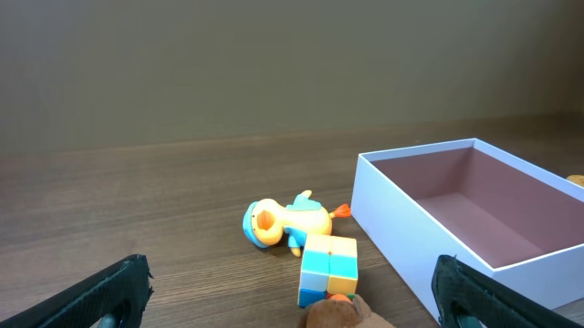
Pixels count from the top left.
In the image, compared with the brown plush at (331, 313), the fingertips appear higher.
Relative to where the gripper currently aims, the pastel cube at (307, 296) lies 1 centimetre right and 15 centimetres down.
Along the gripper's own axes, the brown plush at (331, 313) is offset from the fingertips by 3 centimetres right, 11 centimetres down and 7 centimetres forward.
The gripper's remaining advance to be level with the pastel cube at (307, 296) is 12 centimetres.
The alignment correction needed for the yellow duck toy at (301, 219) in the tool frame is 1 centimetre right and 13 centimetres down.
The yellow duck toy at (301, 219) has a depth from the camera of 33 centimetres.
